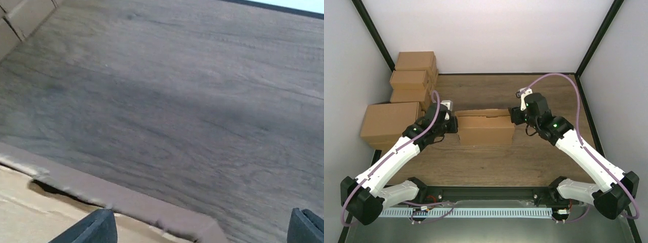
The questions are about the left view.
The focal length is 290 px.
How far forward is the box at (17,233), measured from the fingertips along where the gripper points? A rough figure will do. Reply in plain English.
5 centimetres or so.
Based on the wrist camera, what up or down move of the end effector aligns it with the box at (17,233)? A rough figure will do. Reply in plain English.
6 centimetres down relative to the gripper axis.
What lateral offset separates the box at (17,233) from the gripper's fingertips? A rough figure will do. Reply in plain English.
11 centimetres left, approximately.
